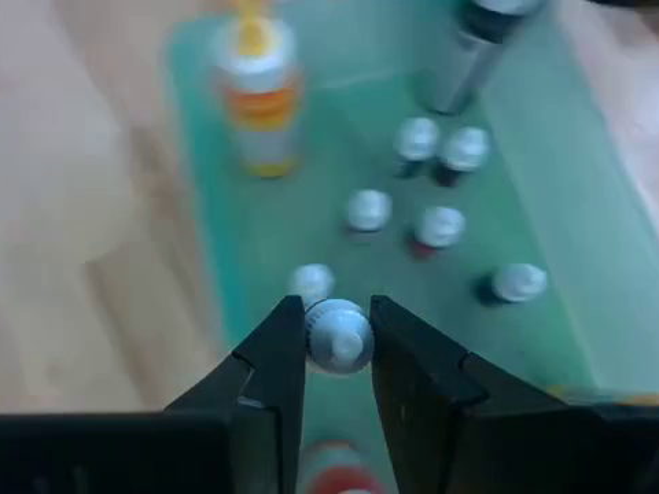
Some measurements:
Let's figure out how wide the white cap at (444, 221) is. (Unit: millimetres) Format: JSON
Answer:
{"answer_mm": 23}
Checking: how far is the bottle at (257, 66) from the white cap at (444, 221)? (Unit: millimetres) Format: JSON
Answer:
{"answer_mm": 110}
